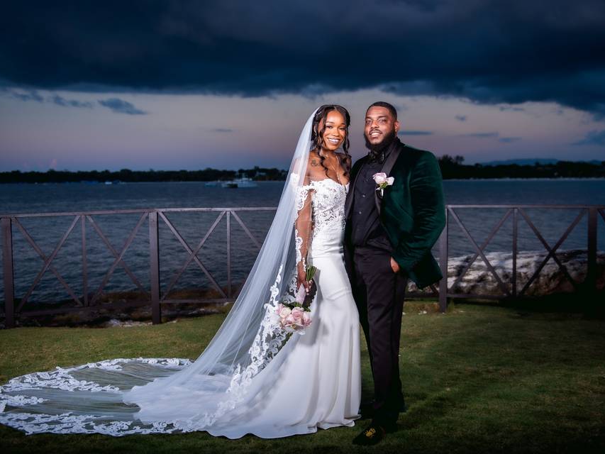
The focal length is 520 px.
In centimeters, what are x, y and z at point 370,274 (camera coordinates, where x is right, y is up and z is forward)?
(43, -30, 325)

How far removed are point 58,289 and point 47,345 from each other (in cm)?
1308

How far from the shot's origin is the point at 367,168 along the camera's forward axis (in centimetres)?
332

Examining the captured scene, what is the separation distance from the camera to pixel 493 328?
606 centimetres

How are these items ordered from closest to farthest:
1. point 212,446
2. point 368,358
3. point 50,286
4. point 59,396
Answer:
point 212,446 < point 59,396 < point 368,358 < point 50,286

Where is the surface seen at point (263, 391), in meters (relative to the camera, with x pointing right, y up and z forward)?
(-0.26, -1.09, 3.43)

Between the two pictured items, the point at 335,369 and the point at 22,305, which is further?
the point at 22,305

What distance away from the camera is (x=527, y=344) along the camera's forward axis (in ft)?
17.5

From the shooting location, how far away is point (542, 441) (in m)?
3.05

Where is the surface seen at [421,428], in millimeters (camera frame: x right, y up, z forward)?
(756, -1276, 3283)

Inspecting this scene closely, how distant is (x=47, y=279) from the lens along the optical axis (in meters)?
18.7

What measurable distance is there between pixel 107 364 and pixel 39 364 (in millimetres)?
668

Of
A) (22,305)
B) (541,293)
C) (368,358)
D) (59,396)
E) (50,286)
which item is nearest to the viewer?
(59,396)

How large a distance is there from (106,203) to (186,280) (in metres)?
50.8

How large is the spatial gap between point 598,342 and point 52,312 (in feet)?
20.7

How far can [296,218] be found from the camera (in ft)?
11.2

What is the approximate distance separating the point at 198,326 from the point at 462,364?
3.23 meters

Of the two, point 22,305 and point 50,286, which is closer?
point 22,305

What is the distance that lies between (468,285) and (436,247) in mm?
14642

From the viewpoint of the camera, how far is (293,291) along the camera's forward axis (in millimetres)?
3578

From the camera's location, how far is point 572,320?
657cm

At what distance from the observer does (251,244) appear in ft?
95.1
